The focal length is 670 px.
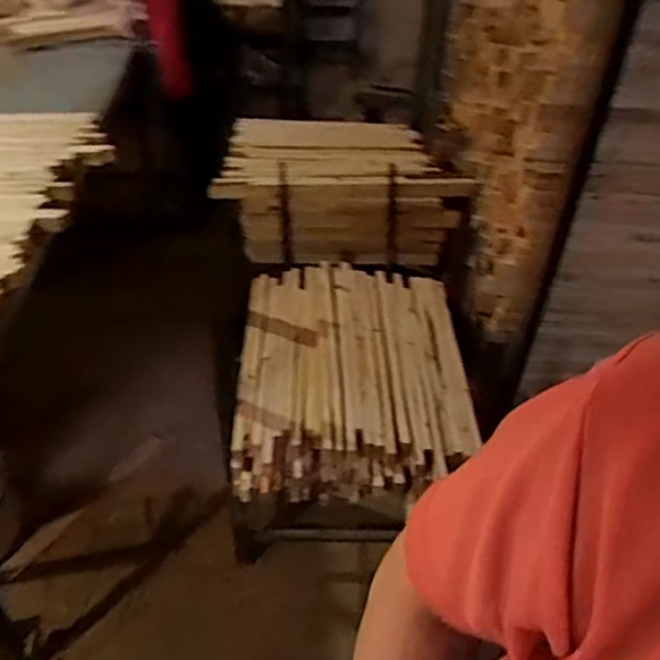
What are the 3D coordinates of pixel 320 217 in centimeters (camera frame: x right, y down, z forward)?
(-2.4, -27.9, 166.1)

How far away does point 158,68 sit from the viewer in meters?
2.39

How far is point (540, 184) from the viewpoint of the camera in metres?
1.15

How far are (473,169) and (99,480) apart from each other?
1464 millimetres

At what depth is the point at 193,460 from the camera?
1.69 meters

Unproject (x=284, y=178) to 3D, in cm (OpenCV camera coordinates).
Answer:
(-11.2, -36.9, 163.5)

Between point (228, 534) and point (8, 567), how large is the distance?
499 mm

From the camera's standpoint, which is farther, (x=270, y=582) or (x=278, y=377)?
(x=270, y=582)

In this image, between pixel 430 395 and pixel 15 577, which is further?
pixel 15 577

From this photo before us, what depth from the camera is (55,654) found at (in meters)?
1.40

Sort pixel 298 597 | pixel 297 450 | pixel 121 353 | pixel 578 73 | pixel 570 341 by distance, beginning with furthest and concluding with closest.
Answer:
pixel 121 353 > pixel 298 597 > pixel 570 341 > pixel 297 450 > pixel 578 73

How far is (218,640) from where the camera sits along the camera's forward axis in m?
1.49

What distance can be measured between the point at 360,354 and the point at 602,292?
19.66 inches

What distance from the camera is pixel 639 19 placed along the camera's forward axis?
92.8 centimetres

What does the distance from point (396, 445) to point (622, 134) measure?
649mm

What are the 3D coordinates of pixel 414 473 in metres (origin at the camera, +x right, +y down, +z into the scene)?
(0.141, 0.240, 1.123)

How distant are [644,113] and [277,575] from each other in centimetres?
121.3

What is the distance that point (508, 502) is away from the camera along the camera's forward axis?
29.7 centimetres

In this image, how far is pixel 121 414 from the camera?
2.15 m

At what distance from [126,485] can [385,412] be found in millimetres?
760

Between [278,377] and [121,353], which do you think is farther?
[121,353]

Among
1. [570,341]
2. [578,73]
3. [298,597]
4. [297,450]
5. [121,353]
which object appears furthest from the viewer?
[121,353]

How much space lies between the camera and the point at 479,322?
1522 millimetres
